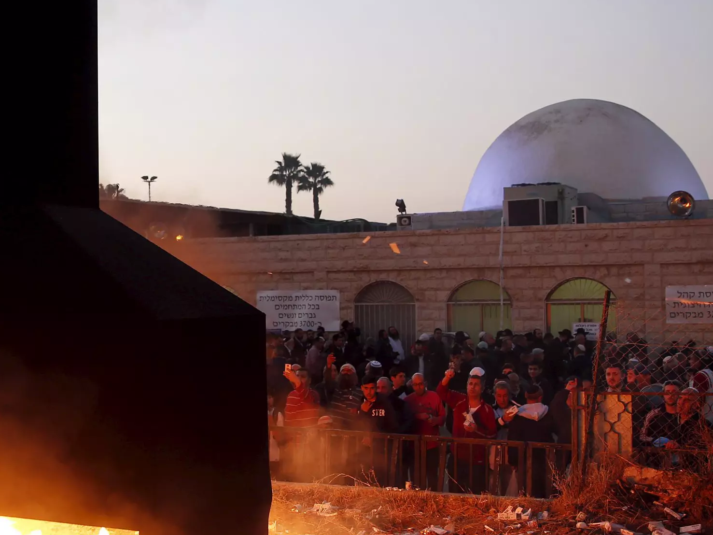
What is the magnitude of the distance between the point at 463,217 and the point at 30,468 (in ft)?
89.0

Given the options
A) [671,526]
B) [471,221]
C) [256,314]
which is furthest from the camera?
[471,221]

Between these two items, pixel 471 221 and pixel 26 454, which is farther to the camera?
pixel 471 221

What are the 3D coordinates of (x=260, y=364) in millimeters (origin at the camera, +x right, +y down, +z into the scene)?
(-579, 585, 5742)

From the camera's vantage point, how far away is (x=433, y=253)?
24.2 metres

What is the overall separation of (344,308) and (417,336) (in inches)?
76.9

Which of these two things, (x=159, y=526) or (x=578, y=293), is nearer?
(x=159, y=526)

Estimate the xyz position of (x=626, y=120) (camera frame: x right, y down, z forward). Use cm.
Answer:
(912, -505, 3490)

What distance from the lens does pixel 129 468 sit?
15.1 ft

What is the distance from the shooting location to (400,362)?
16.3 meters

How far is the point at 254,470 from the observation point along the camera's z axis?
5635 mm

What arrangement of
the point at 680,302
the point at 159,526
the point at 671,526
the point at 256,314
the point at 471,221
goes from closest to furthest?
the point at 159,526
the point at 256,314
the point at 671,526
the point at 680,302
the point at 471,221

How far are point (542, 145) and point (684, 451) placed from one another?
27.2 m

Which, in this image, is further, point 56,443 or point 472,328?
point 472,328

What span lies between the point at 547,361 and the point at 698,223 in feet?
31.8

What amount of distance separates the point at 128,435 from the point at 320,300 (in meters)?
20.1

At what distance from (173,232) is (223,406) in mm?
23532

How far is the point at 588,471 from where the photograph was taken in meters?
8.24

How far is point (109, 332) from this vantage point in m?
4.65

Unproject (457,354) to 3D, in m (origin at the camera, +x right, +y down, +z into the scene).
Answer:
(1.34, 1.19, 13.55)

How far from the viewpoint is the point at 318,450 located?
966cm

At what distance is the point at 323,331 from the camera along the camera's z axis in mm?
19583

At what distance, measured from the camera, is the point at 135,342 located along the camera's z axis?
4.63m
